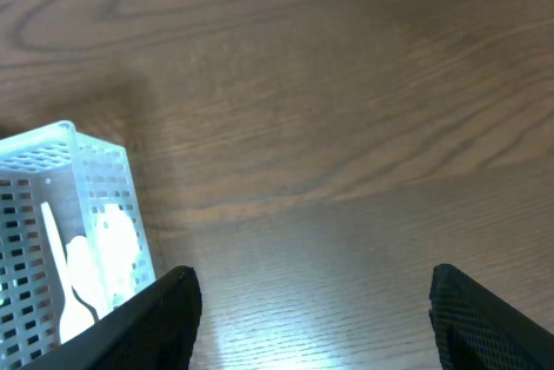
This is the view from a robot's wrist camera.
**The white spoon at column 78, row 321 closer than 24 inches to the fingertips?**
Yes.

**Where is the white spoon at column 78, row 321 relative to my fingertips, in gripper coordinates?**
Left 8.9 inches, down 9.1 inches, forward 7.8 inches.

